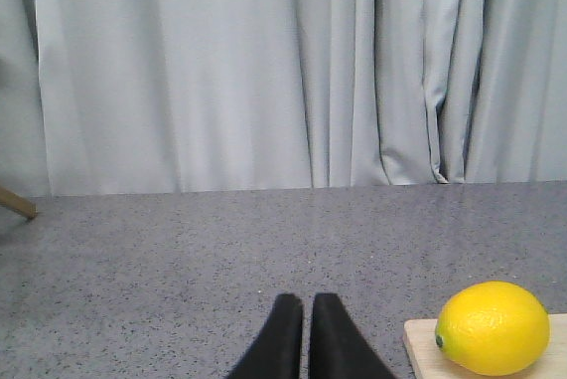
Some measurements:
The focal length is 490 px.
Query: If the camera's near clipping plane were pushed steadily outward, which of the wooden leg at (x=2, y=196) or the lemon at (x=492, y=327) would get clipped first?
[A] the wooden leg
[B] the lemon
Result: [B] the lemon
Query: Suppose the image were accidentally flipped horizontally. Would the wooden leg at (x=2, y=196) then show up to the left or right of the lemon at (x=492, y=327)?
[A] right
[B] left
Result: [A] right
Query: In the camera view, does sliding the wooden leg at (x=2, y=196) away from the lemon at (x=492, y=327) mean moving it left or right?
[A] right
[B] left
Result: [B] left
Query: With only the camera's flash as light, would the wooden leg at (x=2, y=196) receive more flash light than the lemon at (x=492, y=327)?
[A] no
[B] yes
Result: [A] no
